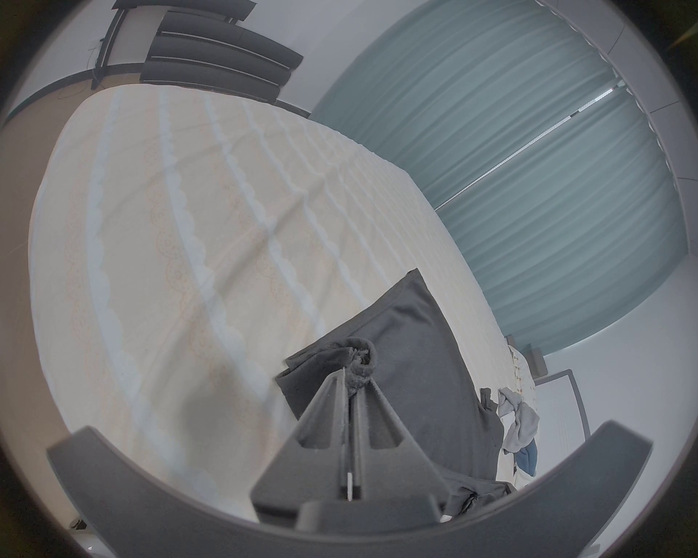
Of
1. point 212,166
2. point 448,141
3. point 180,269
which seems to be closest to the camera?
point 180,269

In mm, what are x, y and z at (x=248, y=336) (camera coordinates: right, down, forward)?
(-74, 43, 126)

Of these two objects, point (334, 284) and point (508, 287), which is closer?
point (334, 284)

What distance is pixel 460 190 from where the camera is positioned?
121.2 centimetres

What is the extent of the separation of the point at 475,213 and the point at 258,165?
151.1 centimetres

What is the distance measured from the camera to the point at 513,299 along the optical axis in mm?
1235

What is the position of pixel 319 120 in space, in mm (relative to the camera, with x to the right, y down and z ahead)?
(-299, -1670, 1618)

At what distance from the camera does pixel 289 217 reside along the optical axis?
0.681ft

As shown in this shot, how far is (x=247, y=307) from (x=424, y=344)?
0.825 feet

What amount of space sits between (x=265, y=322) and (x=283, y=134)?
0.348 m

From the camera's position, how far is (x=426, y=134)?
1.180 meters

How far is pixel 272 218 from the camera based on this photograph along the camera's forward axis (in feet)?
0.620

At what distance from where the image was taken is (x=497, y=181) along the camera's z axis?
1041mm

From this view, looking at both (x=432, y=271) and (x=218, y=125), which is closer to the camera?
(x=218, y=125)

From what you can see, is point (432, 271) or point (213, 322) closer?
point (213, 322)

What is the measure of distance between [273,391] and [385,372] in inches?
4.71

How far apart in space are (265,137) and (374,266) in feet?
0.914

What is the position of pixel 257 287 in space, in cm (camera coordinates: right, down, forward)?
(-7.6, 0.7, 14.8)

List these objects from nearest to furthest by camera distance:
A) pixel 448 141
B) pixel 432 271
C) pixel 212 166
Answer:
pixel 212 166
pixel 432 271
pixel 448 141

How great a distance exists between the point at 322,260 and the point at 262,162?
0.540 ft

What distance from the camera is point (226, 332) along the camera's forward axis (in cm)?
11.6

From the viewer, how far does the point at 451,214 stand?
1.306 metres

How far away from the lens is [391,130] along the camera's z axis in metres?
1.309
